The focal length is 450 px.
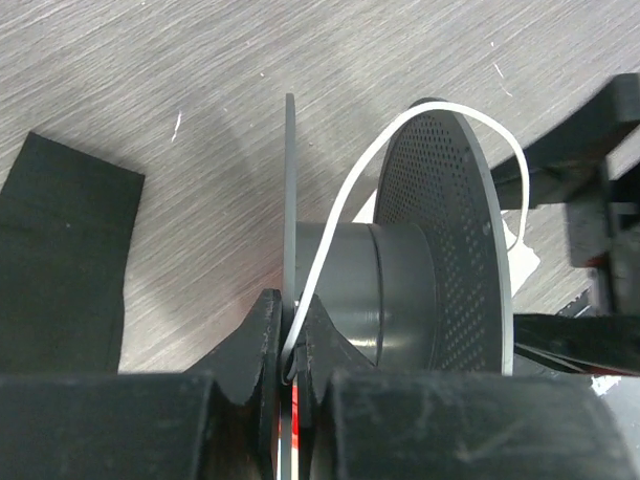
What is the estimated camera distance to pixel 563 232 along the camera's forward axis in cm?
50.5

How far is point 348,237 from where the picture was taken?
0.189 meters

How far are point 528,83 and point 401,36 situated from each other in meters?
0.148

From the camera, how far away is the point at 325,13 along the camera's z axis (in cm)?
38.8

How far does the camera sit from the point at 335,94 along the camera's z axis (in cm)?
40.1

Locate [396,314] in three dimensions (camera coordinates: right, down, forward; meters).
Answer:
(0.029, 0.029, 0.175)

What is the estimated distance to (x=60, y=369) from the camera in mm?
345

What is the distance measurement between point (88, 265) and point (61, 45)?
6.55 inches

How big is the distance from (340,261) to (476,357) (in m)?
0.061

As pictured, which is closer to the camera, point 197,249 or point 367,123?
point 197,249

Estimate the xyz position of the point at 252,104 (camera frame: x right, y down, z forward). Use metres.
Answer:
(-0.057, -0.114, 0.378)

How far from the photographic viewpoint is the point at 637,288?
194 mm

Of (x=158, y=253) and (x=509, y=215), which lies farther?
(x=509, y=215)

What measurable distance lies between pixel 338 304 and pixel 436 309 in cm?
3.7

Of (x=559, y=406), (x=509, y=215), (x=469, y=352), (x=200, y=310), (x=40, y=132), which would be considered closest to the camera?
(x=559, y=406)

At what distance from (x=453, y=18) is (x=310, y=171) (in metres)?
0.199

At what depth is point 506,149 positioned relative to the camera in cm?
46.6

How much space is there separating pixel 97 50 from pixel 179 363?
0.260 metres

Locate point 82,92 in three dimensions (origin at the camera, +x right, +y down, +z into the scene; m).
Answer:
(-0.181, -0.112, 0.334)

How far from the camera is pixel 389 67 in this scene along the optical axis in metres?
0.414

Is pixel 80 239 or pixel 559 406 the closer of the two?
pixel 559 406

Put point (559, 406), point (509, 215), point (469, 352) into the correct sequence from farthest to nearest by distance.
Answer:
point (509, 215) → point (469, 352) → point (559, 406)

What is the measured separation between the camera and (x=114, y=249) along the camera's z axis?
1.140 feet
